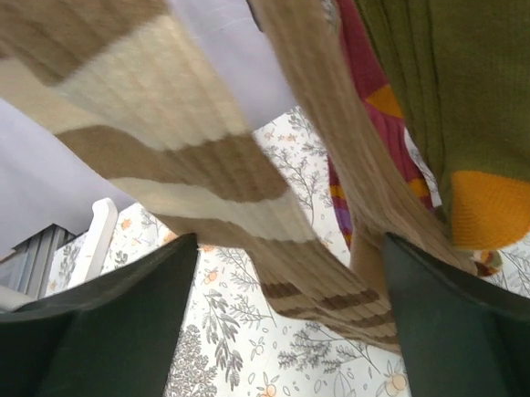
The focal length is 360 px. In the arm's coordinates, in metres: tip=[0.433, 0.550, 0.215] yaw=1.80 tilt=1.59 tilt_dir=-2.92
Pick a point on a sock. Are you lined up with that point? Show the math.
Sock: at (461, 40)
Spot straight below the gripper: (385, 363)
Gap right in the picture ≈ 0.081 m
Gap up in the picture ≈ 0.036 m
Picture right, in the arm's axes = (cos(yaw), sin(yaw)) = (cos(1.80), sin(1.80)) = (-0.227, 0.974)
Picture up, in the arm's axes = (-sin(yaw), cos(yaw)) = (-0.974, -0.227)
Move = gap right * picture right + gap up * picture up = 0.081 * (-0.227, 0.974) + 0.036 * (-0.974, -0.227) = (-0.053, 0.071) m
Goal = tip + move = (0.433, 0.550) + (-0.053, 0.071) = (0.380, 0.621) m
Length of the move = sqrt((-0.053)^2 + 0.071^2) = 0.089 m
Lined up (within 0.02 m)? 0.089 >= 0.02, so no
